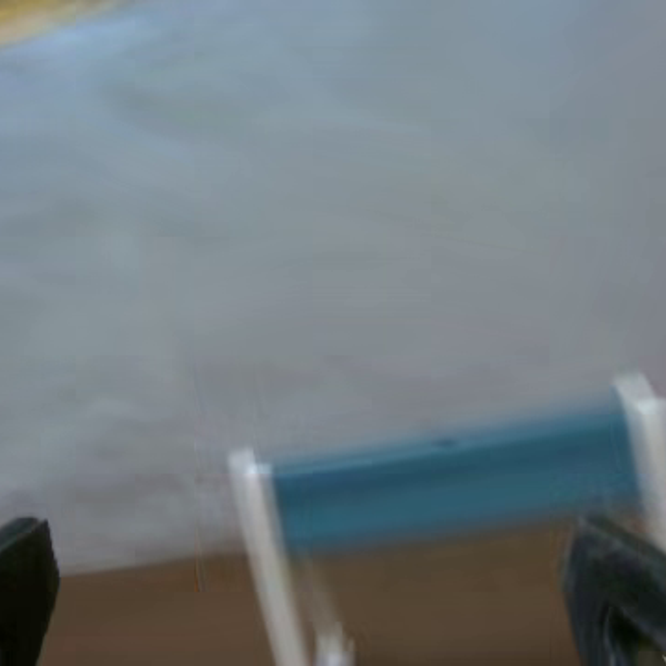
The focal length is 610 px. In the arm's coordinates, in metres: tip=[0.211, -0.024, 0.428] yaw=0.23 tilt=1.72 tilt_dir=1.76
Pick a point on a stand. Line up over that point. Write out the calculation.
Stand: at (461, 480)
Going straight down, the gripper lands: below the picture
Error right in the picture ≈ 0.065 m
Error up in the picture ≈ 0.290 m
Picture right, in the arm's axes = (cos(yaw), sin(yaw)) = (cos(0.23), sin(0.23)) = (0.974, 0.228)
Picture up, in the arm's axes = (-sin(yaw), cos(yaw)) = (-0.228, 0.974)
Move = error right × picture right + error up × picture up = 0.065 × (0.974, 0.228) + 0.290 × (-0.228, 0.974) = (-0.003, 0.297) m
Goal = tip + move = (0.211, -0.024) + (-0.003, 0.297) = (0.208, 0.273) m
Distance to move = √((-0.003)² + 0.297²) = 0.297 m
Lined up to begin with (within 0.02 m)? 0.297 ≥ 0.02, so no
